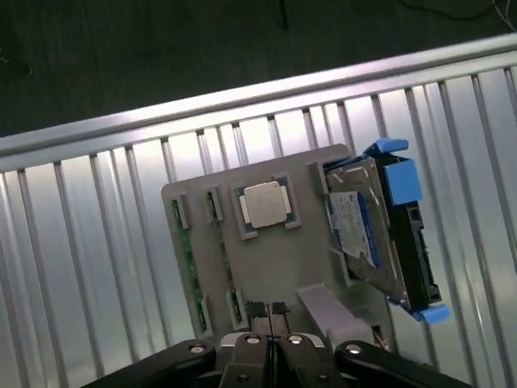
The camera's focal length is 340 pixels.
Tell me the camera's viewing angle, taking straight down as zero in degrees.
3

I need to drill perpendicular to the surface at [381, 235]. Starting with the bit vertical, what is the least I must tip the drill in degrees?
89

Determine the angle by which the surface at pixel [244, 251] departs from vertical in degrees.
90

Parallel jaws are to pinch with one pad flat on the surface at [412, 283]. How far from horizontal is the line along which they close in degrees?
88

